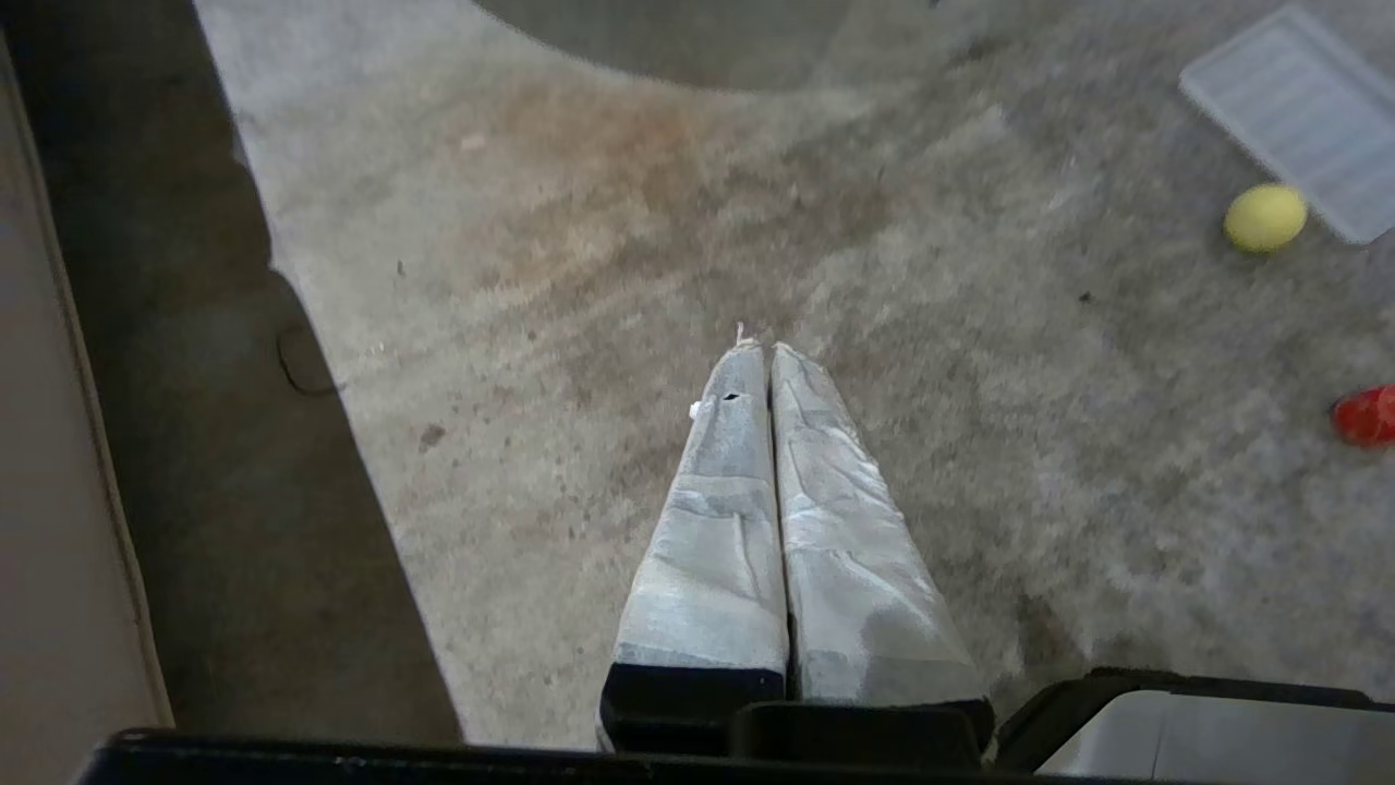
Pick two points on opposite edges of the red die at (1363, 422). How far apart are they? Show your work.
Real size ≈ 5.2 cm
Endpoints: (1363, 390), (1363, 446)
Size in pixels = 446 - 390 = 56 px
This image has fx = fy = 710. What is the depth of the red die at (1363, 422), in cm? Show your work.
Depth = focal length * real size / size in pixels = 710 * 5.2 / 56 = 65.9 cm
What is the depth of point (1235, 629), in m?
0.62
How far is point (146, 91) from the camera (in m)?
0.82
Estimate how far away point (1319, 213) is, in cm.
74.6
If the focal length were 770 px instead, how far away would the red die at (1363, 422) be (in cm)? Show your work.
Depth = focal length * real size / size in pixels = 770 * 5.2 / 56 = 71.5 cm
